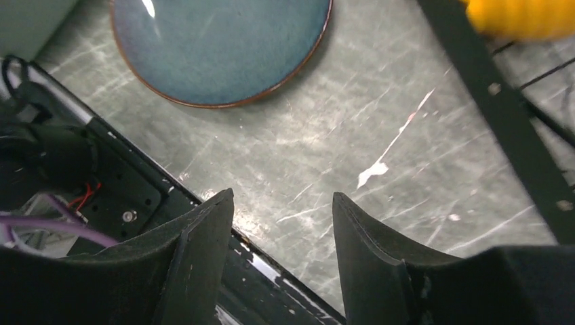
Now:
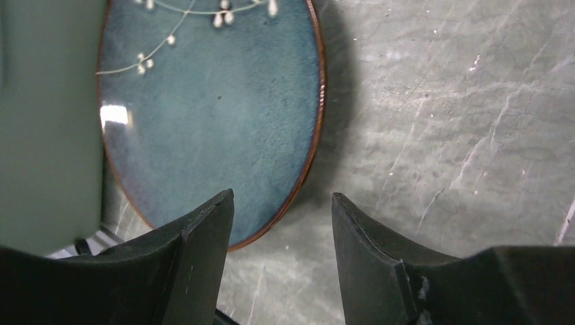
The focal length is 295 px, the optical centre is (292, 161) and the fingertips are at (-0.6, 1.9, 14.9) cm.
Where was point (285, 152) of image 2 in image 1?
[275, 66]
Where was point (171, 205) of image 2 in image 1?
[160, 65]
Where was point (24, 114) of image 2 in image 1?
out of view
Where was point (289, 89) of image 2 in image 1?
[294, 32]
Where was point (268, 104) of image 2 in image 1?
[275, 34]
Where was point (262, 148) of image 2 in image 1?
[259, 57]
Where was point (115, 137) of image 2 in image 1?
out of view
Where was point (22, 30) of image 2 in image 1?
out of view
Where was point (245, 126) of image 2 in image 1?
[251, 40]
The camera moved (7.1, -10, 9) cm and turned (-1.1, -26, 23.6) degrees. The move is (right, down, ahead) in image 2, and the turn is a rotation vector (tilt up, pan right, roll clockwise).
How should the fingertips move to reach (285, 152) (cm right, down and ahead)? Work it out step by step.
In image 1: (275, 66)
Lens distortion: small
Without the rotation = (275, 66) rotated by (1.1, 26, -23.6) degrees = (369, 42)
Parallax in y = 42 - 152 = -110 px
Pixels from centre = 42 - 161 = -119 px
Depth = (focal length * move down - pixels from centre * move ahead) / parallax = (295 * (-10) - (-119) * 9) / (-110) = (-2950 - (-1071)) / (-110) = -1879 / (-110) = 17.1 cm
Right of the camera = (x - centre x) * depth / focal length = (285 - 292) * 17.1 / 295 = -0.4 cm
Down from the camera = (y - centre y) * depth / focal length = (152 - 161) * 17.1 / 295 = -0.5 cm
Offset = (right, down, depth) - fingertips = (-0.4, -0.5, 17.1) - (-0.6, 1.9, 14.9) = (0.2, -2.4, 2.2) cm
Is that point where the fingertips would close? no
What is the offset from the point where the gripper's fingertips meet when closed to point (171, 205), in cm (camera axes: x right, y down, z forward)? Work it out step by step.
In image 1: (160, 65)
Lens distortion: small
Without the rotation = (160, 65) rotated by (1.1, 26, -23.6) degrees = (273, 99)
Parallax in y = 99 - 205 = -106 px
Pixels from centre = 99 - 161 = -62 px
Depth = (focal length * move down - pixels from centre * move ahead) / parallax = (295 * (-10) - (-62) * 9) / (-106) = (-2950 - (-558)) / (-106) = -2392 / (-106) = 22.6 cm
Right of the camera = (x - centre x) * depth / focal length = (171 - 292) * 22.6 / 295 = -9.3 cm
Down from the camera = (y - centre y) * depth / focal length = (205 - 161) * 22.6 / 295 = 3.4 cm
Offset = (right, down, depth) - fingertips = (-9.3, 3.4, 22.6) - (-0.6, 1.9, 14.9) = (-8.7, 1.5, 7.7) cm
Is that point where the fingertips would close? no
